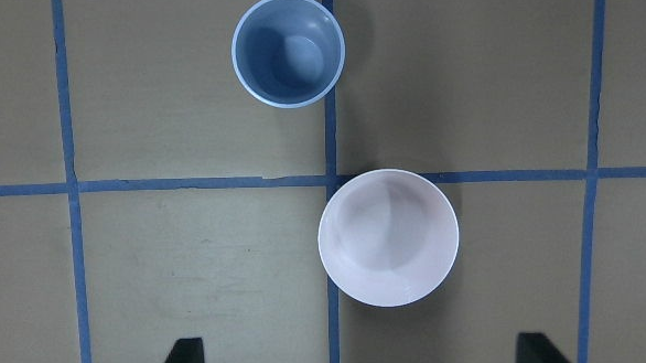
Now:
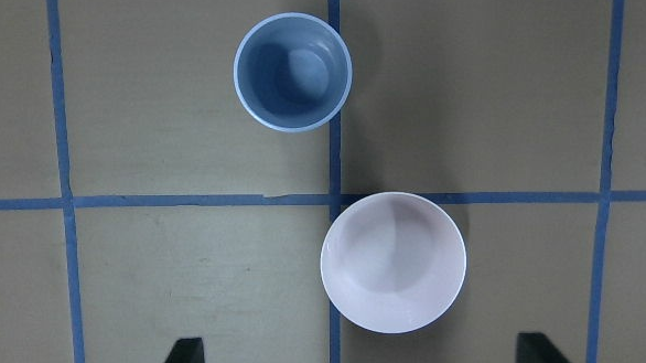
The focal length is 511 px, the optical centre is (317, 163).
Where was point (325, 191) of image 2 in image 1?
[322, 172]
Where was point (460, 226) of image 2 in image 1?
[453, 204]
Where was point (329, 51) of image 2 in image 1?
[322, 34]
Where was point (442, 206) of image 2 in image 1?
[436, 184]
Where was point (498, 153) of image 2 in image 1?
[488, 133]
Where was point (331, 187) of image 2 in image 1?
[327, 168]
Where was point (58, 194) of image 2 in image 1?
[63, 179]
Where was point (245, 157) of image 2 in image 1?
[244, 140]
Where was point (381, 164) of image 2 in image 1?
[376, 146]
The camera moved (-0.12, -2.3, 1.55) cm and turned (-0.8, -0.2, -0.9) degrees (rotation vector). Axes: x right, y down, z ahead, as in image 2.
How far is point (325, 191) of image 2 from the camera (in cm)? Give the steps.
In image 1: (322, 172)
Lens distortion: small
With the camera's turn undone = (322, 172) rotated by (0.8, 0.2, 0.9) degrees = (324, 165)
Parallax in y = 165 − 191 = -26 px
Pixels from centre = 165 − 163 = 2 px
Depth = (focal length × move down − pixels from centre × move ahead) / parallax = (511 × (-2.3) − 2 × 1.55) / (-26) = (-1175.3 − 3.1) / (-26) = -1178.4 / (-26) = 45.3 cm
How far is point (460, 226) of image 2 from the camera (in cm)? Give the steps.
In image 1: (453, 204)
Lens distortion: small
With the camera's turn undone = (453, 204) rotated by (0.8, 0.2, 0.9) degrees = (454, 199)
Parallax in y = 199 − 226 = -27 px
Pixels from centre = 199 − 163 = 36 px
Depth = (focal length × move down − pixels from centre × move ahead) / parallax = (511 × (-2.3) − 36 × 1.55) / (-27) = (-1175.3 − 55.8) / (-27) = -1231.1 / (-27) = 45.6 cm
